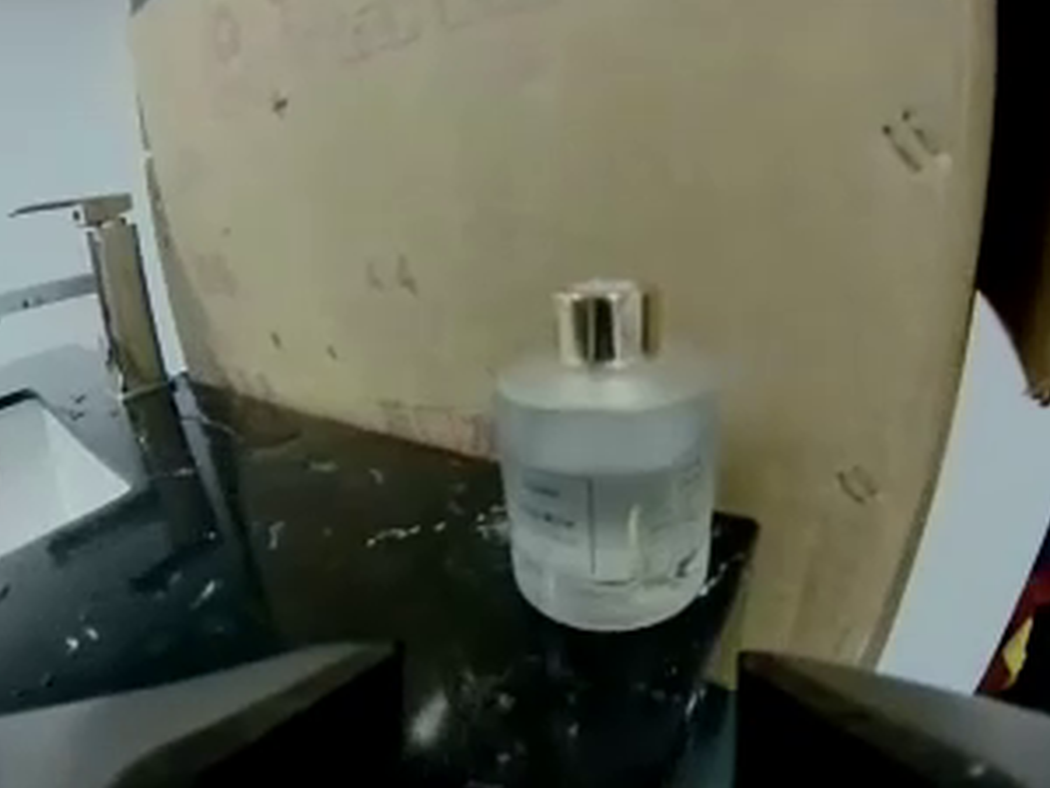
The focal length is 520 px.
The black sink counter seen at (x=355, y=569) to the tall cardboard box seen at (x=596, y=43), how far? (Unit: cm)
Measured in 3D, the distance from the black sink counter seen at (x=355, y=569) to the tall cardboard box seen at (x=596, y=43) is 20.9 cm.

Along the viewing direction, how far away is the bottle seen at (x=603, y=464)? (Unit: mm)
The camera is separated from the bottle seen at (x=603, y=464) by 132 mm.

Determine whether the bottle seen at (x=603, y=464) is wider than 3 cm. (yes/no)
yes

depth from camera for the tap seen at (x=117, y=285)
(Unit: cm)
Measured from the camera, the tap seen at (x=117, y=285) is 34.9 cm away.

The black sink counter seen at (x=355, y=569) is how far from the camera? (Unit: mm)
The camera sees the black sink counter seen at (x=355, y=569) at a depth of 187 mm.

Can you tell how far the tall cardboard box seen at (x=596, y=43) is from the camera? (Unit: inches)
The tall cardboard box seen at (x=596, y=43) is at a depth of 6.3 in.

